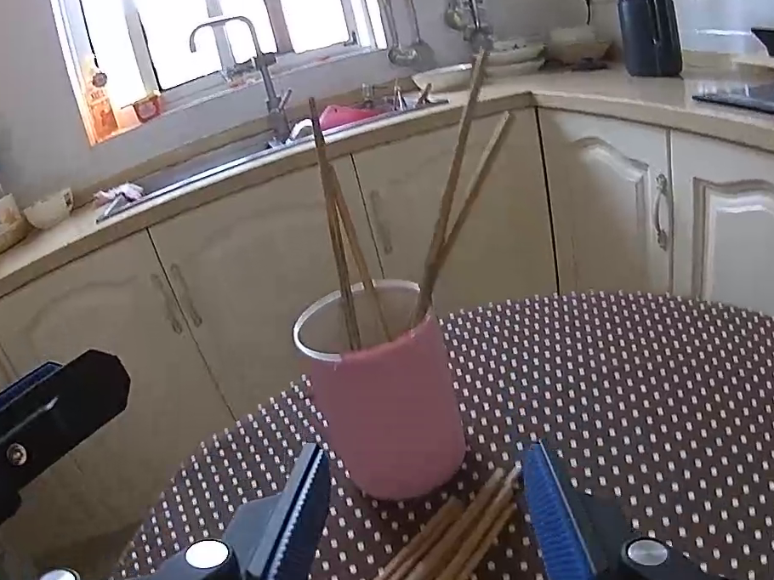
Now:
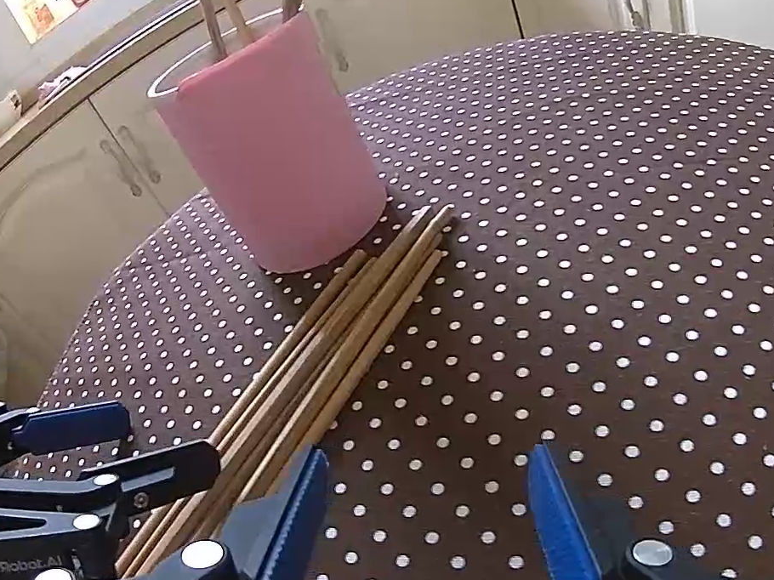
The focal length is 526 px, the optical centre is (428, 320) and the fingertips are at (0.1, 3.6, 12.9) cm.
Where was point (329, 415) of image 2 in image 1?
out of view
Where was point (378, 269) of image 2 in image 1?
[467, 516]
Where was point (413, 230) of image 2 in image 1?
[494, 487]
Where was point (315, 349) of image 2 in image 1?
[418, 577]
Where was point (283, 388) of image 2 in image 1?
out of view
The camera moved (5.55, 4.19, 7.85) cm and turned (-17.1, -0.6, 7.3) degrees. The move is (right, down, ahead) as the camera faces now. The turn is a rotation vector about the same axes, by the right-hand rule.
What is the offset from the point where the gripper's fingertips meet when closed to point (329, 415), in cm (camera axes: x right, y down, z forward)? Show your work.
In image 1: out of view, so can't triangulate
Depth ≈ 19.3 cm
Right of the camera = (x - centre x) · depth / focal length = (329 - 428) · 19.3 / 526 = -3.6 cm
Down from the camera = (y - centre y) · depth / focal length = (415 - 320) · 19.3 / 526 = 3.5 cm
Offset = (right, down, depth) - fingertips = (-3.6, 3.5, 19.3) - (0.1, 3.6, 12.9) = (-3.7, -0.1, 6.4) cm
Is that point where the fingertips would close? no
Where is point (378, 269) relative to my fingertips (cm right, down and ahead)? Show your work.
In image 1: (467, 516)
Lens distortion: small
With the camera's turn undone = (467, 516) rotated by (17.1, 0.6, -7.3) degrees = (484, 345)
Shift in x = 484 - 378 = 106 px
Pixels from centre = 484 - 428 = 56 px
Depth = (focal length · move right - pixels from centre · move ahead) / shift = (526 · 5.55 - 56 · 7.85) / 106 = (2919.3 - 439.6) / 106 = 2479.7 / 106 = 23.4 cm
Right of the camera = (x - centre x) · depth / focal length = (378 - 428) · 23.4 / 526 = -2.2 cm
Down from the camera = (y - centre y) · depth / focal length = (269 - 320) · 23.4 / 526 = -2.3 cm
Offset = (right, down, depth) - fingertips = (-2.2, -2.3, 23.4) - (0.1, 3.6, 12.9) = (-2.3, -5.9, 10.5) cm
Is that point where the fingertips would close? no
